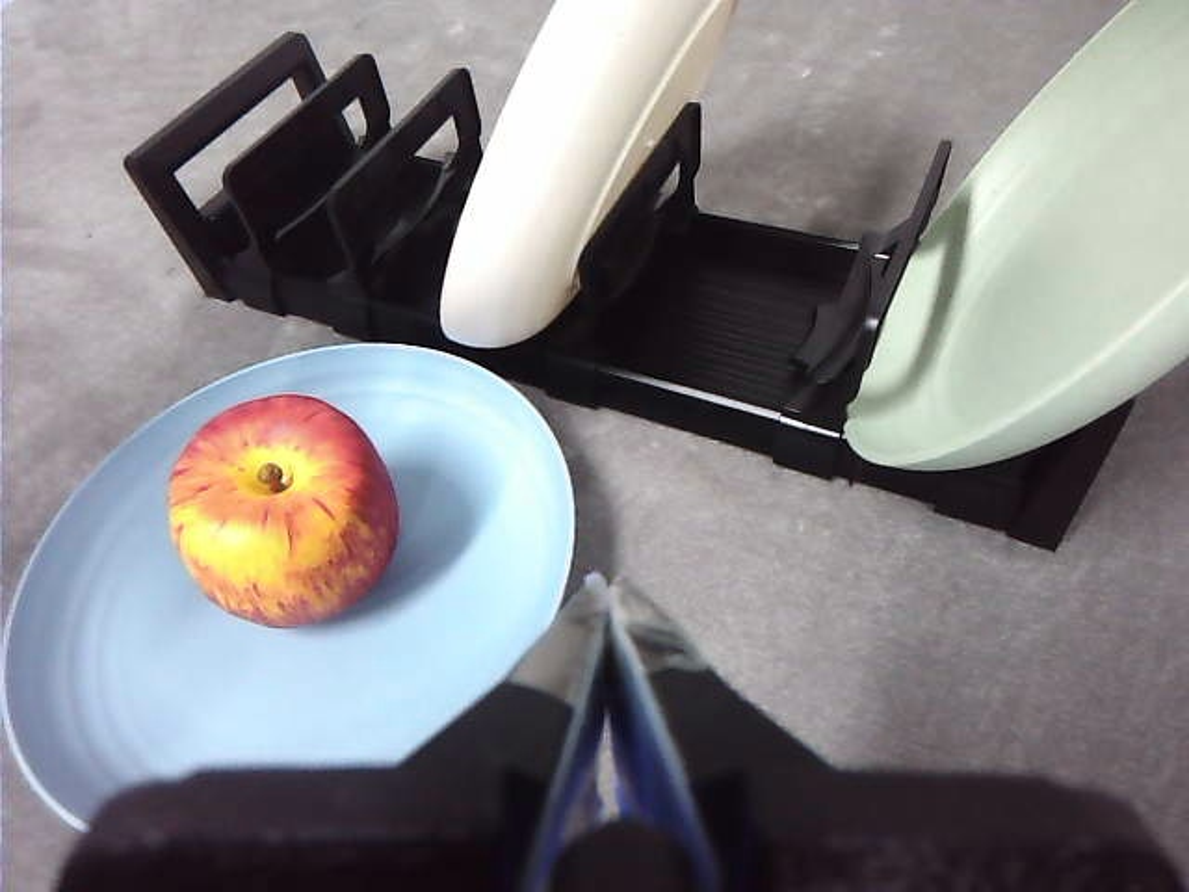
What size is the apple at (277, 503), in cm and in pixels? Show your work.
Physical size ~ 7.5 cm
Edges: (219, 416), (346, 606)
Size in the image = sqrt((346 - 219)**2 + (606 - 416)**2) = 229 px
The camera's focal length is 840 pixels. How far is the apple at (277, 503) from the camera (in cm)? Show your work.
Distance = focal length * physical size / size in the image = 840 * 7.5 / 229 = 27.5 cm
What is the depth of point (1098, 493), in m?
0.298
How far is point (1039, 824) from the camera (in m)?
0.054
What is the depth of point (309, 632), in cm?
29.5
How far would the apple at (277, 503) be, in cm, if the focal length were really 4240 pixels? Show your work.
Distance = focal length * physical size / size in the image = 4240 * 7.5 / 229 = 138.9 cm
